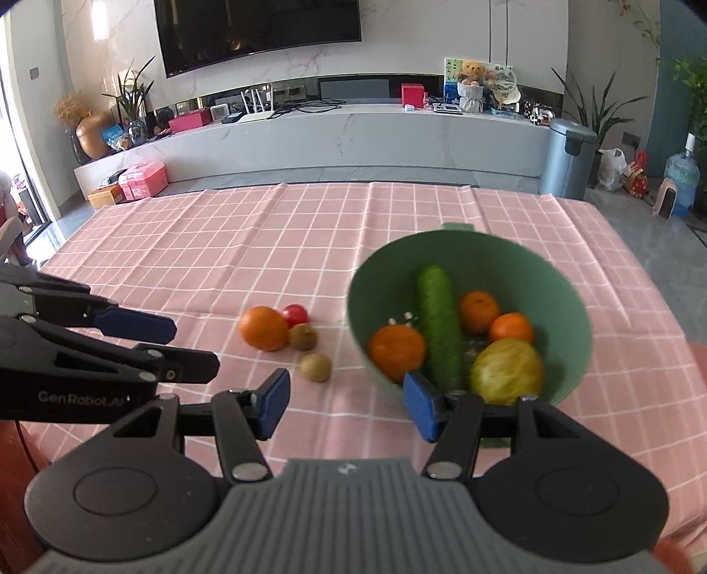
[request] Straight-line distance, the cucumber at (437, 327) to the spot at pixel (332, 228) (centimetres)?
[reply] 26
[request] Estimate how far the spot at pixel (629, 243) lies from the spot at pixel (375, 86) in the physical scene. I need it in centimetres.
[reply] 156
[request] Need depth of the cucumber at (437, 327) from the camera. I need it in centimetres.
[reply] 26
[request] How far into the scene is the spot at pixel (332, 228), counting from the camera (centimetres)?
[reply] 47
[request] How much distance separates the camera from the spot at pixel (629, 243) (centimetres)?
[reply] 108
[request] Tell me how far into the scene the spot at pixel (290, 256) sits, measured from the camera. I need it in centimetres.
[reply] 42
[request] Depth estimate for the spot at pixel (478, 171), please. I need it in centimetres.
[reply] 156
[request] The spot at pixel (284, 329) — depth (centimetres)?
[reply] 30
